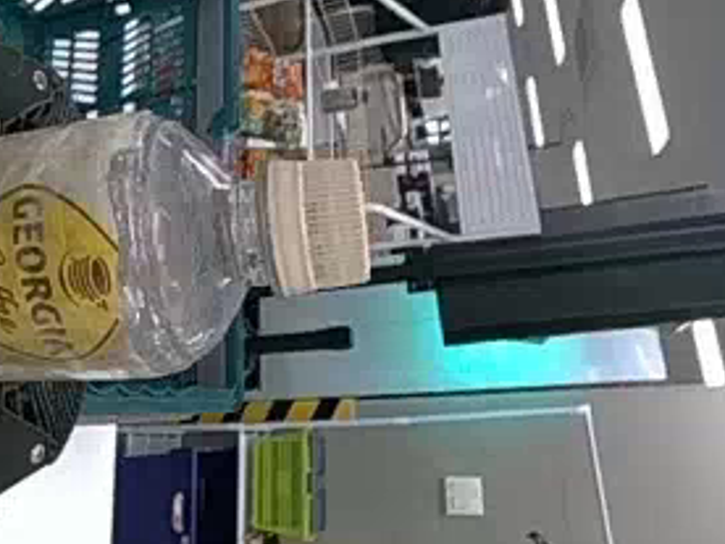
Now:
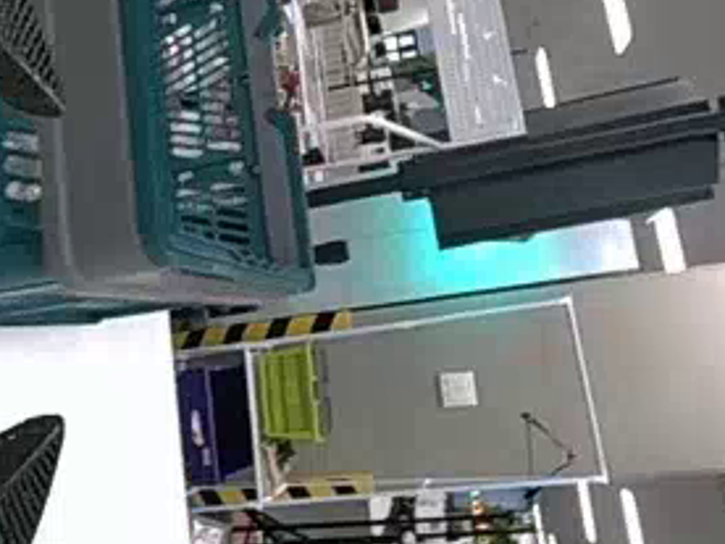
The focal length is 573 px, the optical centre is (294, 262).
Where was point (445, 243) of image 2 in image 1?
[450, 338]
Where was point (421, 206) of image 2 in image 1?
[429, 298]
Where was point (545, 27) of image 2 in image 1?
[580, 122]
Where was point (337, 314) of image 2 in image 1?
[342, 401]
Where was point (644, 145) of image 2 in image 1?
[666, 255]
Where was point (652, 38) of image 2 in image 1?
[691, 142]
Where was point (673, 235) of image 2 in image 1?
[713, 345]
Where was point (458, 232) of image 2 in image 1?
[463, 329]
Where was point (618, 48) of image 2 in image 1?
[655, 148]
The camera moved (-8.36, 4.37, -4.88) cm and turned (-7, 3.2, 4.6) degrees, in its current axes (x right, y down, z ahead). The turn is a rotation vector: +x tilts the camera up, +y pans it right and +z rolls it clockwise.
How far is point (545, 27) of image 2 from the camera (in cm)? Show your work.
In image 1: (580, 122)
Lens distortion: small
Corrected for the turn = (580, 122) rotated by (7, -3.2, -4.6) degrees = (537, 28)
Parallax in x = 537 - 545 = -8 px, too small to triangulate
Depth by eye ≈ 583.5 cm
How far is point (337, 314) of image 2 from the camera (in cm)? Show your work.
In image 1: (342, 401)
Lens distortion: small
Corrected for the turn = (342, 401) rotated by (7, -3.2, -4.6) degrees = (317, 325)
Parallax in x = 317 - 337 = -20 px
Pixels from centre = 317 - 294 = 23 px
Depth = (focal length × move right - pixels from centre × move ahead) / parallax = (573 × (-8.36) - 23 × (-4.88)) / (-20) = (-4790.28 - (-112.24)) / (-20) = -4678.04 / (-20) = 233.9 cm
